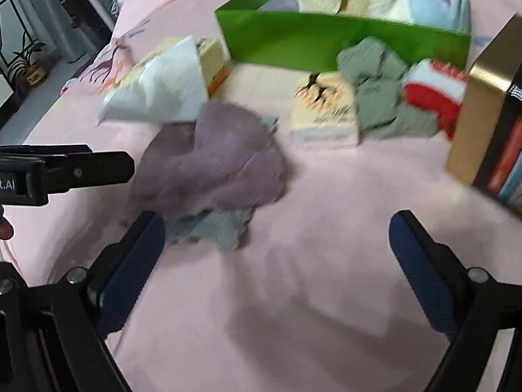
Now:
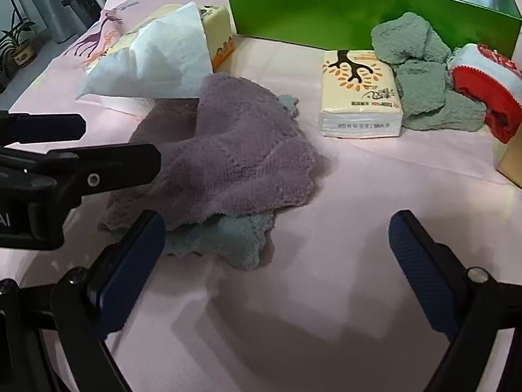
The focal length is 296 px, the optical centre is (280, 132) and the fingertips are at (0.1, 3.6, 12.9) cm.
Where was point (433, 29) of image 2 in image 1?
[392, 49]
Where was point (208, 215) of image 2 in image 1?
[200, 211]
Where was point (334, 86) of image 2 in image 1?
[302, 107]
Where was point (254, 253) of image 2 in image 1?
[234, 238]
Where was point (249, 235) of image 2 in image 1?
[231, 225]
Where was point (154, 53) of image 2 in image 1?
[159, 85]
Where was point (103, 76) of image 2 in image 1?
[119, 106]
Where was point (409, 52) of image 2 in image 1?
[366, 73]
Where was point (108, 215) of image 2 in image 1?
[126, 214]
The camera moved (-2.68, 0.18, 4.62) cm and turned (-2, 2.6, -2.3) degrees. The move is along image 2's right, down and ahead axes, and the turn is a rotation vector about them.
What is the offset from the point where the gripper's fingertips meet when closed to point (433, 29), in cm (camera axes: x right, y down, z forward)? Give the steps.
Match in image 1: (392, 49)
Lens distortion: too large to triangulate
Depth by eye ≈ 19.3 cm
Right of the camera ≈ 11.6 cm
Down from the camera ≈ -7.8 cm
From the fingertips = (right, down, depth) − fingertips = (11.6, -7.8, 19.3) − (0.1, 3.6, 12.9) = (11.5, -11.4, 6.4) cm
Between the fingers? no
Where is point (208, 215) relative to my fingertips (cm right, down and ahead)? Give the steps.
Match in image 1: (200, 211)
Lens distortion: too large to triangulate
Depth by eye ≈ 13.8 cm
Right of the camera ≈ -3.5 cm
Down from the camera ≈ 4.1 cm
From the fingertips = (right, down, depth) − fingertips = (-3.5, 4.1, 13.8) − (0.1, 3.6, 12.9) = (-3.6, 0.5, 0.9) cm
Between the fingers? maybe
